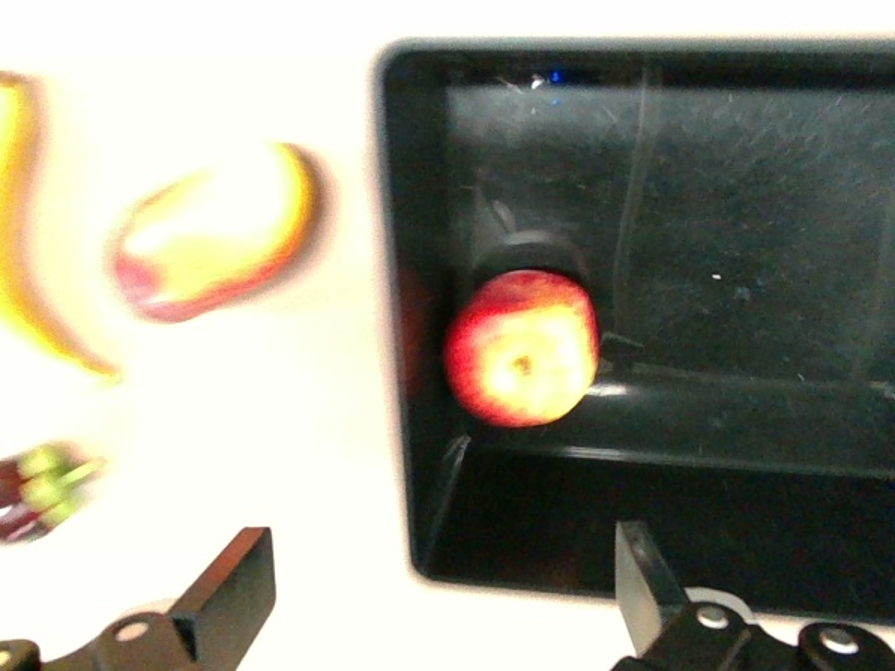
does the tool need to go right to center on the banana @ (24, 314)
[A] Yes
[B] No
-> B
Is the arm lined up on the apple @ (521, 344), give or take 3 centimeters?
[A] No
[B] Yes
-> A
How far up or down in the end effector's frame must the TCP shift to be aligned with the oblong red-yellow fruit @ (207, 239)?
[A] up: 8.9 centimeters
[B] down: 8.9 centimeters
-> A
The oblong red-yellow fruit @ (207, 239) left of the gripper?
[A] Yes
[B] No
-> A
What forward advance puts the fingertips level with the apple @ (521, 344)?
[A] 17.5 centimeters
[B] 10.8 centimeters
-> B
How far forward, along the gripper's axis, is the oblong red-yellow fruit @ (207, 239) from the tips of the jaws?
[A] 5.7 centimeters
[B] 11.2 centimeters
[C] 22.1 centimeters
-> B
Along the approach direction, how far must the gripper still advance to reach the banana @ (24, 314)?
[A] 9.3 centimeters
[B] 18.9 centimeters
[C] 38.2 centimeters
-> B
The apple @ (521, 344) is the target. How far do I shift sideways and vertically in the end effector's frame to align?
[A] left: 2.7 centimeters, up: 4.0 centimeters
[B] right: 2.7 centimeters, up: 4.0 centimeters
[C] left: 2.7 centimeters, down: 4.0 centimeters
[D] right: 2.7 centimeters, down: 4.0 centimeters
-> B
